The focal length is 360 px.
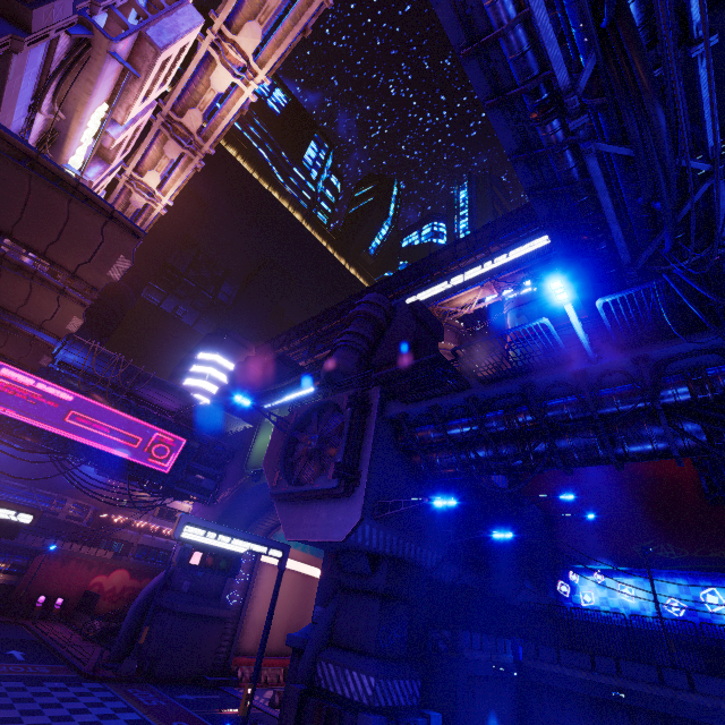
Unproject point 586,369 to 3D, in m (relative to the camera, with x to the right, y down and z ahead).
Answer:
(6.63, 0.22, 10.74)

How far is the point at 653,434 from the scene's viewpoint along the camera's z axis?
10.6 m

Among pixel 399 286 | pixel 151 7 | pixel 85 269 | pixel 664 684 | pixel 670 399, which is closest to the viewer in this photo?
pixel 670 399

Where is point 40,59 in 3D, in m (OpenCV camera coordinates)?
(-8.65, -8.13, 9.73)

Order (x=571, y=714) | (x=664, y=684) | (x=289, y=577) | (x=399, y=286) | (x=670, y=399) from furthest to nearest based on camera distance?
(x=399, y=286) > (x=289, y=577) > (x=571, y=714) > (x=664, y=684) > (x=670, y=399)

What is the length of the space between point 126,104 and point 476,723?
87.9 feet

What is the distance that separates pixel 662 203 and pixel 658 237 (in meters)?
3.08

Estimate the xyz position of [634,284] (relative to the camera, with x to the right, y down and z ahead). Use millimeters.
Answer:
(7750, -2208, 10312)

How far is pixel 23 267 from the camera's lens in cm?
1176

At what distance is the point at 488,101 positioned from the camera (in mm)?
10867

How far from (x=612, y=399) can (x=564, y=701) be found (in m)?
15.8

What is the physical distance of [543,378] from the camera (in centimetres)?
1142

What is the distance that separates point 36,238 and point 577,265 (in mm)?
19162

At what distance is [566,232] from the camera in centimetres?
1309

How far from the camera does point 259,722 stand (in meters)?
19.0

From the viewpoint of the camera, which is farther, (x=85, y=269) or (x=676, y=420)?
(x=85, y=269)

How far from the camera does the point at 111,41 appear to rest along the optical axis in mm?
9727

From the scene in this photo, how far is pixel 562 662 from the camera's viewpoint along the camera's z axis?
1747 cm

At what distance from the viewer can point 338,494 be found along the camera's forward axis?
1346 cm

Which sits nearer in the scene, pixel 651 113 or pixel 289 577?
pixel 651 113

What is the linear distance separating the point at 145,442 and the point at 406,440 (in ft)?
68.4

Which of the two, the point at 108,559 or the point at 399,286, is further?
the point at 399,286

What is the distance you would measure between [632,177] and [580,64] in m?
2.74
